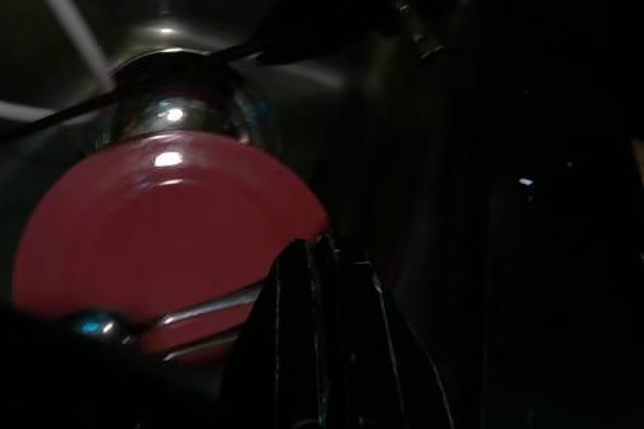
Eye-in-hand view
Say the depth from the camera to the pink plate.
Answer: 15.1 inches
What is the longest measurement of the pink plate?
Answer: 8.1 inches
